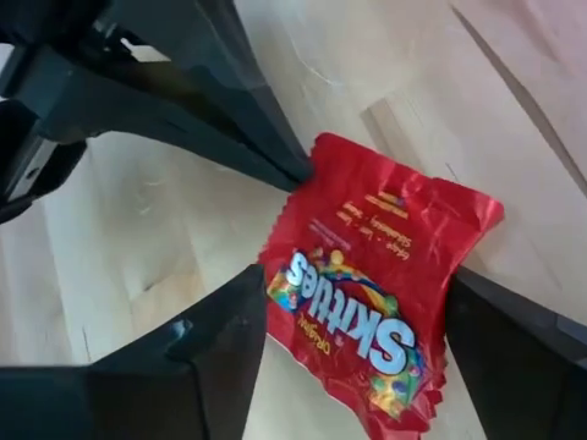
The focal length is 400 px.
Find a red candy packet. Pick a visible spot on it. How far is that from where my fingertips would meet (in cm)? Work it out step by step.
Where the fingertips would meet: at (364, 284), depth ≈ 10.9 cm
Red candy packet: at (380, 226), depth ≈ 12.0 cm
Forward = object depth - fingertip depth = 12.0 - 10.9 = 1.1 cm
Right of the fingertips ≈ 0.6 cm
Down from the fingertips ≈ -1.6 cm
Total distance = sqrt(forward^2 + right^2 + down^2) = sqrt(1.1^2 + 0.6^2 + (-1.6)^2) = 2.0 cm
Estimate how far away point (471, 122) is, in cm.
12.5
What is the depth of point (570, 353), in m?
0.063
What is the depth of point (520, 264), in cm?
11.3
